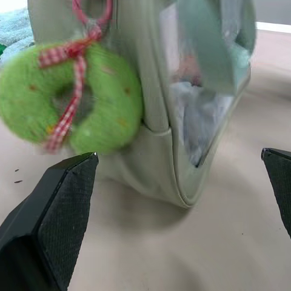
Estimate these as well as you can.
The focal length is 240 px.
[request] How far into the scene is the green plush keychain at pixel x=68, y=100, counting from the camera (mm)? Leave out the unit.
[reply] 121
[request] Need depth of the point at x=114, y=18 from the camera. Report lengths in mm. Leave out the unit.
[reply] 108
[request] Estimate depth: the point at x=8, y=114. Report lengths in mm. Leave out the unit.
[reply] 118
